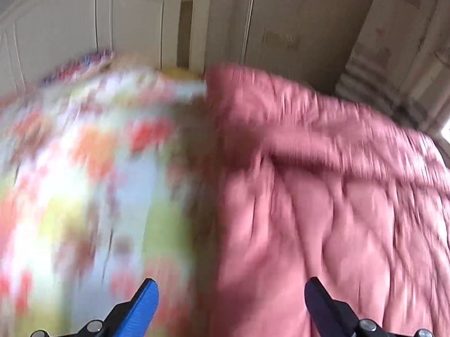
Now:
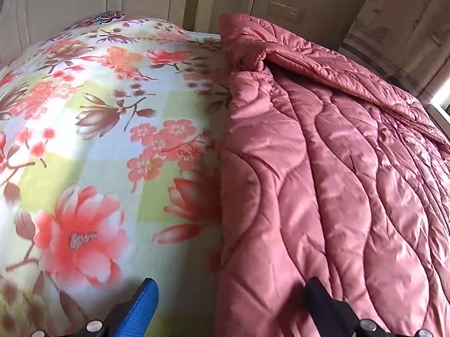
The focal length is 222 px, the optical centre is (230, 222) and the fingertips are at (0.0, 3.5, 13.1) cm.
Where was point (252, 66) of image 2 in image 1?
[247, 164]
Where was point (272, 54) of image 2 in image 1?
[272, 148]
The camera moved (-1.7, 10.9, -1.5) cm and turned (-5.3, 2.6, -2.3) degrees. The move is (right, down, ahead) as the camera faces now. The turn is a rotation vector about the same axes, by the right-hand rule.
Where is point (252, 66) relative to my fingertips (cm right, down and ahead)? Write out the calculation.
In image 1: (247, 164)
Lens distortion: too large to triangulate
Depth ≈ 20.3 cm
Right of the camera ≈ 2.5 cm
Down from the camera ≈ -17.6 cm
Offset = (right, down, depth) − fingertips = (2.5, -17.6, 20.3) − (0.0, 3.5, 13.1) = (2.5, -21.1, 7.2) cm
Between the fingers? no
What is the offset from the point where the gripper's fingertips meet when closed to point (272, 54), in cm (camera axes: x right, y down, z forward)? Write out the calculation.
In image 1: (272, 148)
Lens distortion: too large to triangulate
Depth ≈ 19.5 cm
Right of the camera ≈ 4.8 cm
Down from the camera ≈ -19.2 cm
Offset = (right, down, depth) − fingertips = (4.8, -19.2, 19.5) − (0.0, 3.5, 13.1) = (4.8, -22.7, 6.4) cm
Between the fingers? no
